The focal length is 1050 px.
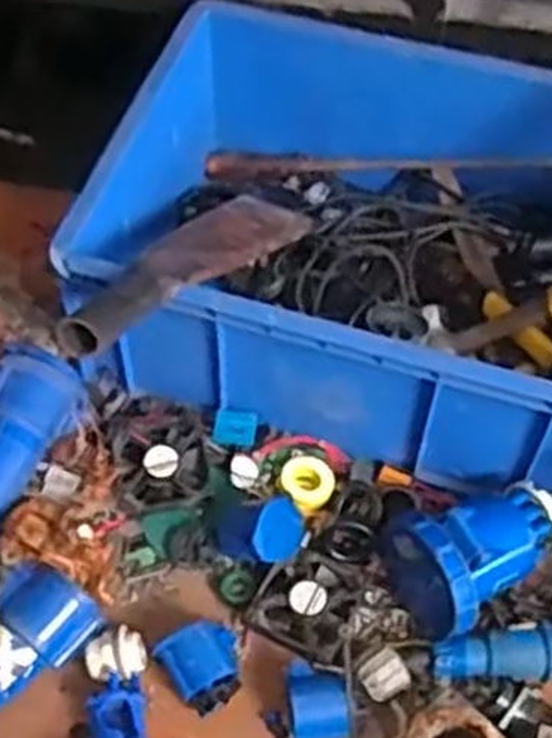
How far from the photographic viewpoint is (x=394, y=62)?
1.09m

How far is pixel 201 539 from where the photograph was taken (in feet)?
2.96

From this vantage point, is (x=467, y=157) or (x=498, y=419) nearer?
(x=498, y=419)

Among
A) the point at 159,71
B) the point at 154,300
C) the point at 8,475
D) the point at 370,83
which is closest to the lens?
the point at 154,300

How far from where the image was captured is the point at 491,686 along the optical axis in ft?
2.66

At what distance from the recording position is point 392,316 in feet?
3.21

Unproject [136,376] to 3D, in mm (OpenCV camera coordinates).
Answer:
(-131, 8, 992)

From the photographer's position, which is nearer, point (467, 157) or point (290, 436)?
point (290, 436)

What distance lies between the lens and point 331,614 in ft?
2.83

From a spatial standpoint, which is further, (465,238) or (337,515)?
(465,238)

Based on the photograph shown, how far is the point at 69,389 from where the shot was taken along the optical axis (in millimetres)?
928

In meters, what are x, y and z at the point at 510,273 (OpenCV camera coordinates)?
(0.233, -0.092, 1.075)

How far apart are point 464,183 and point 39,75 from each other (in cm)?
142.0

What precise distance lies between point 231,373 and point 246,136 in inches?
12.57

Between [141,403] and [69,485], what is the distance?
0.10 metres

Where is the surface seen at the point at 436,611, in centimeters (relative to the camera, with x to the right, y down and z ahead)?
(13.7, 20.7, 88.1)

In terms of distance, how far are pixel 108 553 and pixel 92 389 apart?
167mm

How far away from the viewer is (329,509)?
92.3cm

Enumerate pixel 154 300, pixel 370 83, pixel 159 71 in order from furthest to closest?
pixel 370 83 → pixel 159 71 → pixel 154 300

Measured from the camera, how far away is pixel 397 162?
1.12m

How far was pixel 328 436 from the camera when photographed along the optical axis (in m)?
0.97

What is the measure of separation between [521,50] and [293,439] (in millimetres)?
450

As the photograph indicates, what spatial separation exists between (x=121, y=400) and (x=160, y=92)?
27.8cm
